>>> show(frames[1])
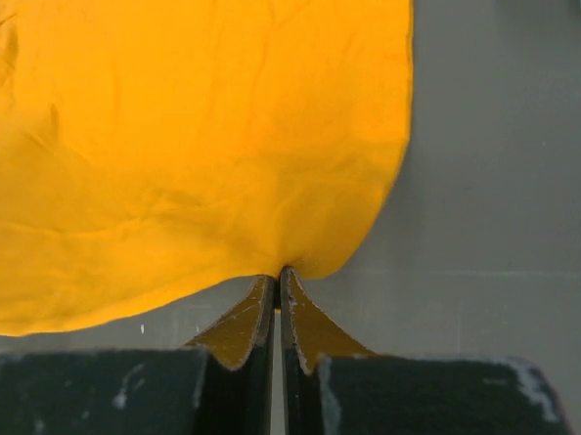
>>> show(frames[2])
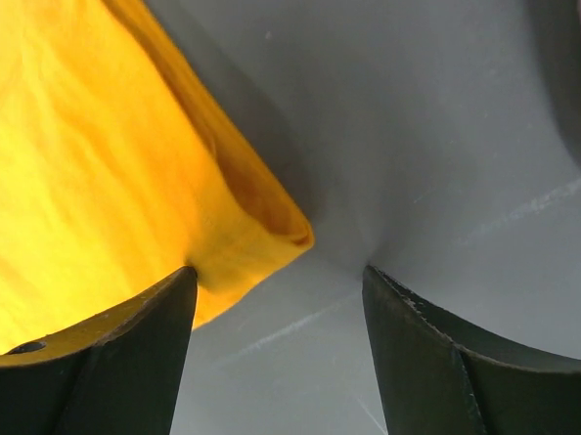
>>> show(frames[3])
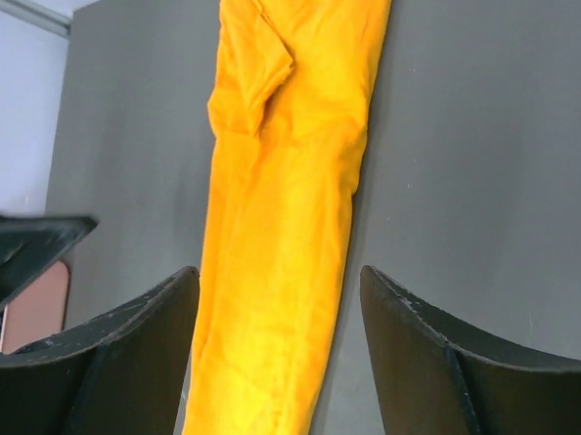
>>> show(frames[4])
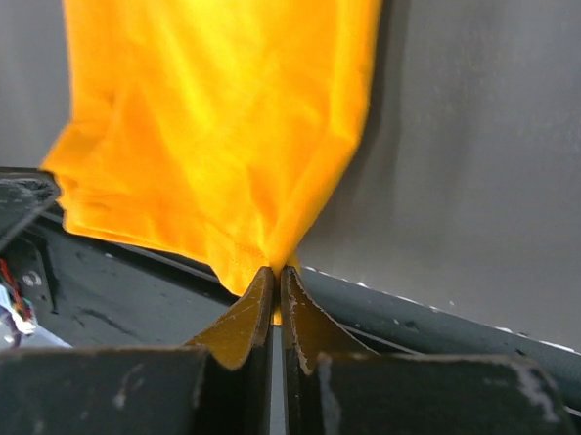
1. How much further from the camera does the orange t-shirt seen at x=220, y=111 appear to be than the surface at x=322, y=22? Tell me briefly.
3.1 centimetres more distance.
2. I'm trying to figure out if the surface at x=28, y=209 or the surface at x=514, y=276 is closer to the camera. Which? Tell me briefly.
the surface at x=514, y=276
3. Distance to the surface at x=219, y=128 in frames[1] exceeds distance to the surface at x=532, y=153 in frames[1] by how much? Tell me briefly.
My estimate is 6.6 centimetres.
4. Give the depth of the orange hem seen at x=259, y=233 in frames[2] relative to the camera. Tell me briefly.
Approximately 14.5 centimetres.
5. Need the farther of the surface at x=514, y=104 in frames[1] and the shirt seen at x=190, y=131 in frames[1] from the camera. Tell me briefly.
The shirt seen at x=190, y=131 in frames[1] is more distant.
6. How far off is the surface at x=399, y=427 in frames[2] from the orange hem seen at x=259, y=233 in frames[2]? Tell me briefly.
Just about 7.8 centimetres.
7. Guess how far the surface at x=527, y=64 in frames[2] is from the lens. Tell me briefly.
11.3 centimetres from the camera.
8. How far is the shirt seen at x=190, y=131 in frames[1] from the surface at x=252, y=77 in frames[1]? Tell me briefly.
That's roughly 7.6 centimetres.
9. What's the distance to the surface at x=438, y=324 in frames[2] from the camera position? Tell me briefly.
Somewhere near 9.0 centimetres.
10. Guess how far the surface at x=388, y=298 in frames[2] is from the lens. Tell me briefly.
The depth is 11.4 centimetres.
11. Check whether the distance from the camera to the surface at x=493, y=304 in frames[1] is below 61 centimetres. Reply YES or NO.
YES
